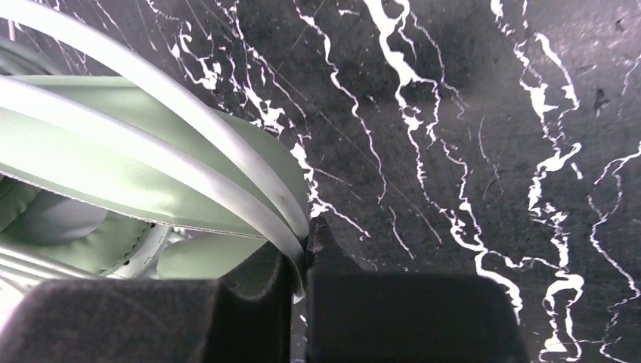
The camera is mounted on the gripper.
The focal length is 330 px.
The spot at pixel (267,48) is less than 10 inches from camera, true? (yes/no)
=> Yes
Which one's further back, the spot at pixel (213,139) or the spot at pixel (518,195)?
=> The spot at pixel (518,195)
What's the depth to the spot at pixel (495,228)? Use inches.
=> 8.7 inches
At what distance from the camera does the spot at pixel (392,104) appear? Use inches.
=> 7.8 inches
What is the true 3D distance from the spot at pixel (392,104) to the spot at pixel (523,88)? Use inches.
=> 2.7 inches
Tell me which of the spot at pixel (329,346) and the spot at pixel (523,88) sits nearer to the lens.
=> The spot at pixel (329,346)
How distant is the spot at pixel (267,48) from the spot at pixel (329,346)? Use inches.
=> 8.0 inches
